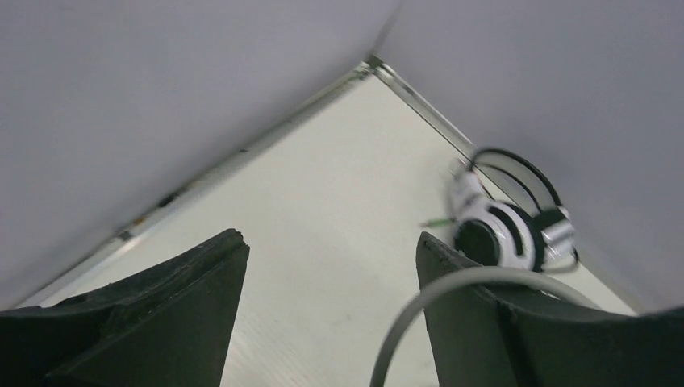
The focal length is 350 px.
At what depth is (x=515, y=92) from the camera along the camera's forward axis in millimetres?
461

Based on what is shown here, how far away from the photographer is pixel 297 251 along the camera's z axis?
0.371m

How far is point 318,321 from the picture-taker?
346 millimetres

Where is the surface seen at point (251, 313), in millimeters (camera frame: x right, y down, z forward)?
(-84, 109, 329)

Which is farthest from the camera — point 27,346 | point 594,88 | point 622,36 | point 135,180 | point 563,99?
point 563,99

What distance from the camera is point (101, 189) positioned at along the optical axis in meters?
0.277

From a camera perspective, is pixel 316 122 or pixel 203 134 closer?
pixel 203 134

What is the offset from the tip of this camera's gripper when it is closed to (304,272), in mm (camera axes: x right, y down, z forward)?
(-32, 61, 214)

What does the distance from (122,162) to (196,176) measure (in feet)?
0.356

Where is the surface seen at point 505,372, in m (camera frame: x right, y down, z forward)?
(0.031, 0.033, 0.066)

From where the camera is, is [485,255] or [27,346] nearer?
[27,346]

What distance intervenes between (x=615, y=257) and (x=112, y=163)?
643 millimetres

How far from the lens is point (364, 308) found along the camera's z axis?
36.7 centimetres

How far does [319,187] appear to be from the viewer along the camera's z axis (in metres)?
0.417

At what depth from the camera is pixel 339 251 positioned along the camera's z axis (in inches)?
15.25

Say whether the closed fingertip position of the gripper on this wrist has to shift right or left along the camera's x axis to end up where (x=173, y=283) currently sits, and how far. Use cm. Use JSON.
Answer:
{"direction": "left", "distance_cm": 3.7}

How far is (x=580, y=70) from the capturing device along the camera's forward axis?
1.312 ft

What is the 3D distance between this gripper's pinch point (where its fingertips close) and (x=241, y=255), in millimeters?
36

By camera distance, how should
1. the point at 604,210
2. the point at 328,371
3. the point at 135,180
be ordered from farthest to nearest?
the point at 604,210 → the point at 328,371 → the point at 135,180

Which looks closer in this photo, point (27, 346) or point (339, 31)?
point (27, 346)

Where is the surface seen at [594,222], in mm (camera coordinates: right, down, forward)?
(368, 36, 499)

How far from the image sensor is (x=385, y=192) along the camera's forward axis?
44.6 cm

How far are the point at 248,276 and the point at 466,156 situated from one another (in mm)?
368

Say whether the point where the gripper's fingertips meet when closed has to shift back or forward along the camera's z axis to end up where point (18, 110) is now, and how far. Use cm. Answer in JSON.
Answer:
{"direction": "forward", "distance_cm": 3.0}

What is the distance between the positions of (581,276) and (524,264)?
0.215 meters

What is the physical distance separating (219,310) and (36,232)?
0.232 metres

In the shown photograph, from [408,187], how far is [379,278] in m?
0.136
